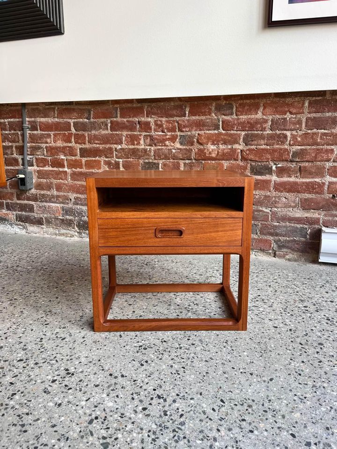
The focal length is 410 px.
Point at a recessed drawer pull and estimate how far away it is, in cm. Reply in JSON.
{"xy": [169, 232], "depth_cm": 118.0}
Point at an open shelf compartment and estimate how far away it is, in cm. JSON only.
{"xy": [171, 202], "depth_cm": 130.5}
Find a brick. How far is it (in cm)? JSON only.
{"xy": [299, 186], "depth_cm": 173.5}
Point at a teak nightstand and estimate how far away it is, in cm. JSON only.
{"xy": [169, 232], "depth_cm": 118.0}
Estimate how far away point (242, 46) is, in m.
1.64
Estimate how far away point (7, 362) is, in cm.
108.8
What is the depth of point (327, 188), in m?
1.70
